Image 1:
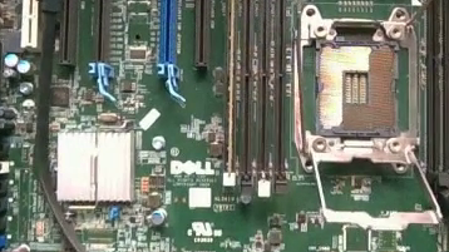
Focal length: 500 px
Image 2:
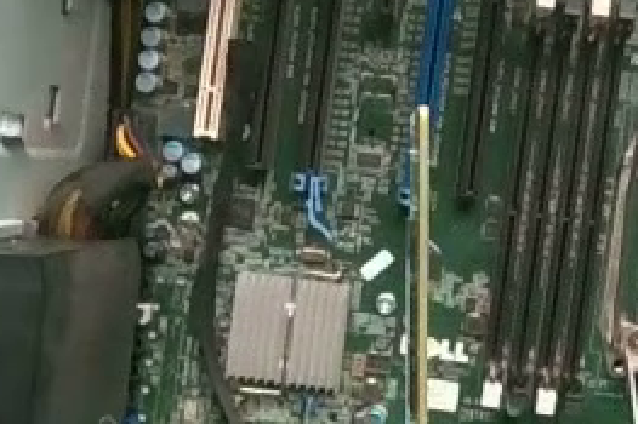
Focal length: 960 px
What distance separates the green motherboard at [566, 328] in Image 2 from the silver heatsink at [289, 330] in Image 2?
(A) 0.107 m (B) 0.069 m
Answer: A
